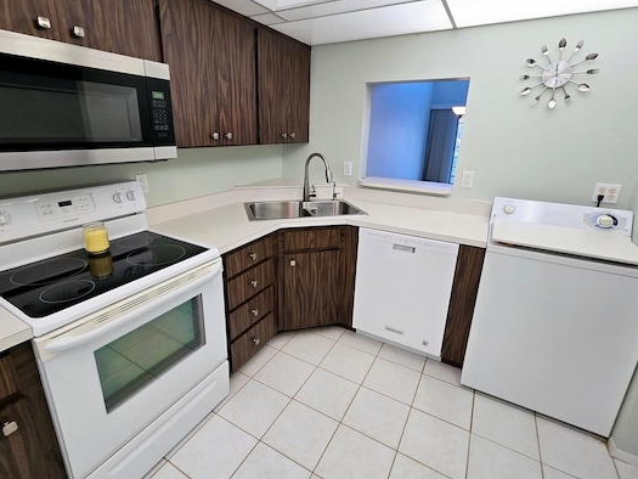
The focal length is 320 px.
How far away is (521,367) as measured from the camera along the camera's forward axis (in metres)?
1.73

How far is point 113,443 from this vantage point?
1.17m

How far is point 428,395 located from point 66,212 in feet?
6.70

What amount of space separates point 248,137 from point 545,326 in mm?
1923

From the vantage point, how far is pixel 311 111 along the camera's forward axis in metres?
2.60

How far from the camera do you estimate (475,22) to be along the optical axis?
186 centimetres

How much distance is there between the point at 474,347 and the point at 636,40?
5.73 feet

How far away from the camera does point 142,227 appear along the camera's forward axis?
1.65 meters

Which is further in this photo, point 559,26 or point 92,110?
point 559,26

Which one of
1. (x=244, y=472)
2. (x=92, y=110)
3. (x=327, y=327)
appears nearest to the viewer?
(x=92, y=110)

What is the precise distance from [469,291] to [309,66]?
6.59 ft

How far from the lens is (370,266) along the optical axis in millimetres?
2081

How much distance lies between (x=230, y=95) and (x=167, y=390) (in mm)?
1548

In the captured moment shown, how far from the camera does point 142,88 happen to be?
1.27 metres

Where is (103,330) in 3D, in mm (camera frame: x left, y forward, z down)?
(693, 1013, 289)

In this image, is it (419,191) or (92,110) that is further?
(419,191)

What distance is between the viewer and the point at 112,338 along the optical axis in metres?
1.08

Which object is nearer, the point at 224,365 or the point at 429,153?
the point at 224,365

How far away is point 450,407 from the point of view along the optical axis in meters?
1.80

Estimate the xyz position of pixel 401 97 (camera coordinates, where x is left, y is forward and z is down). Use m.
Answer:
(-0.91, 3.55, -1.59)

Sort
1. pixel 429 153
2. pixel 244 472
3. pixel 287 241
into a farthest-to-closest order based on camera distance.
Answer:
pixel 429 153 > pixel 287 241 > pixel 244 472

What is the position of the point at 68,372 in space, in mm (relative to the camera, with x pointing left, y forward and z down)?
(780, 980, 412)

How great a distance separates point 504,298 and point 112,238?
77.4 inches
